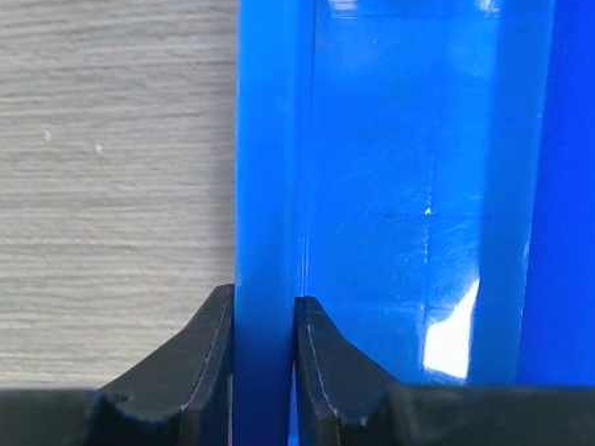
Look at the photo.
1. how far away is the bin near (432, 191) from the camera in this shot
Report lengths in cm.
17.4 cm
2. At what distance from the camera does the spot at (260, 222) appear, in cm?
10.6 cm
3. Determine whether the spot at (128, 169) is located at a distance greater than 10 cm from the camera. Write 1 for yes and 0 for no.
1
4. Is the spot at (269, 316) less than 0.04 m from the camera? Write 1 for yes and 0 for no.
0
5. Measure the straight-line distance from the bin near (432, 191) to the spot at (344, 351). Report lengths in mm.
91 mm
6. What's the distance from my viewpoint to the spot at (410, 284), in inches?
7.0 in
